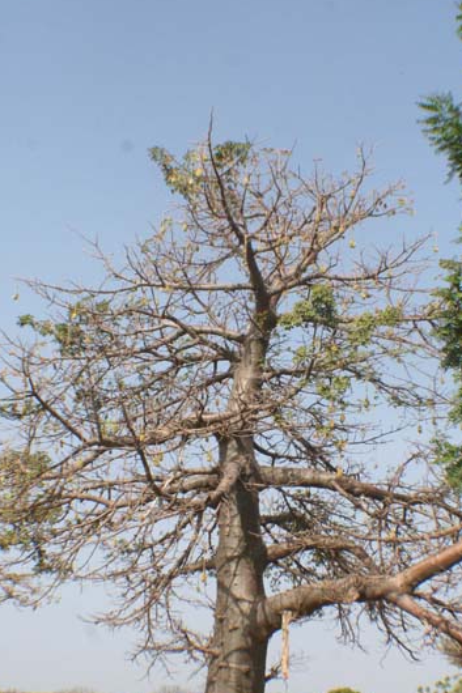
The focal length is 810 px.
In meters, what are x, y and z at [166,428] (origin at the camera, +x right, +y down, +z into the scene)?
(-0.79, 1.01, 10.03)

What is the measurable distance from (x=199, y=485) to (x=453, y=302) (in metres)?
5.88

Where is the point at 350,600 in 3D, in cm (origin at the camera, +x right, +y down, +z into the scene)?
(139, 297, 937)

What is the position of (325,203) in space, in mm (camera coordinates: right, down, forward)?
(1311, -1986, 11381)

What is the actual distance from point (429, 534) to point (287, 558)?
10.5 ft

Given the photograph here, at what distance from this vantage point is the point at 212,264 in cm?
1205

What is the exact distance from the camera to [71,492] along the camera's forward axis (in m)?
10.2

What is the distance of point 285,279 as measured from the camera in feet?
37.8

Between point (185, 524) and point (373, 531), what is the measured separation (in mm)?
2550

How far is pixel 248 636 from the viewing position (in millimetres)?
10244

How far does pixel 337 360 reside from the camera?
10.1 m

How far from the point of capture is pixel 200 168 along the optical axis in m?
11.1

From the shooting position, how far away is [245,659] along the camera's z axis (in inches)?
400

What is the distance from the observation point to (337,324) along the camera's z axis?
10961 mm

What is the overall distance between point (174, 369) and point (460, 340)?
19.9 ft

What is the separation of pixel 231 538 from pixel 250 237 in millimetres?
4075

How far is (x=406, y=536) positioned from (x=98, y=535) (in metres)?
3.82

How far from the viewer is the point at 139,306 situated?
11.1 metres
